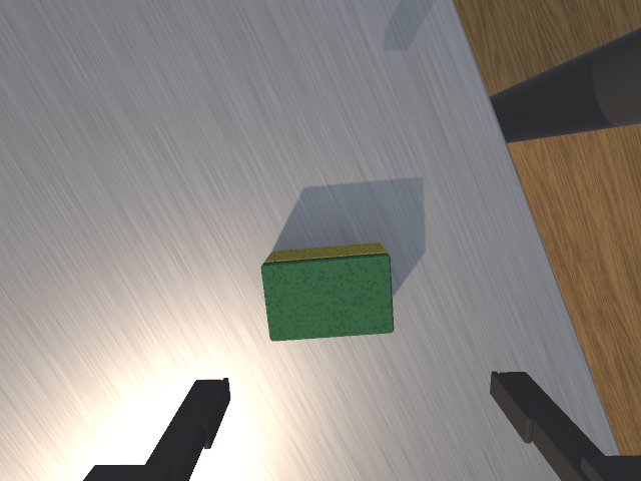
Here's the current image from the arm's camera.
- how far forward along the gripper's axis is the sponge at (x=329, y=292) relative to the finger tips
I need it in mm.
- 91 millimetres
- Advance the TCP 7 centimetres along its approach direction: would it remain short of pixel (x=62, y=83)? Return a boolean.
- true
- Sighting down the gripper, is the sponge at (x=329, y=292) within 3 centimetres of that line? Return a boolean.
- true
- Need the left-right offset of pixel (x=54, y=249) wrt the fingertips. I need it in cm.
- 22.7 centimetres to the left
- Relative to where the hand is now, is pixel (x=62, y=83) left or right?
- left
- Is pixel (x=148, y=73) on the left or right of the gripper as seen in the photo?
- left
